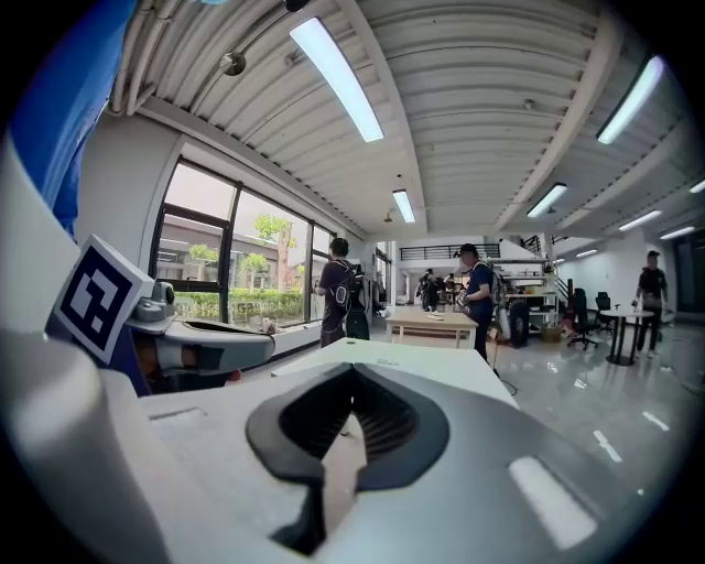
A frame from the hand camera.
Taking depth into account, what's the distance between the surface at (x=396, y=306) and the surface at (x=292, y=323)? No need to be exact. Answer in a sentence. Answer: The distance is about 361 cm.
Distance of the surface at (x=344, y=186) from the lens? No need to be exact. Tell me briefly. Answer: Roughly 272 cm from the viewpoint.
Pick the nearer of the surface at (x=377, y=305) and the surface at (x=292, y=323). Tell me briefly. Answer: Going with the surface at (x=292, y=323).
Quick one: the surface at (x=396, y=306) nearer the lens than the surface at (x=264, y=185)? Write 1 for yes and 0 for no. Answer: 0
Work out how far the surface at (x=325, y=172) is from the camera's viewpoint. No need to be exact. Tell me briefly. Answer: Roughly 232 cm.
does the surface at (x=478, y=191) sit further than 100 cm away from the lens
Write 1 for yes and 0 for no. Answer: 1
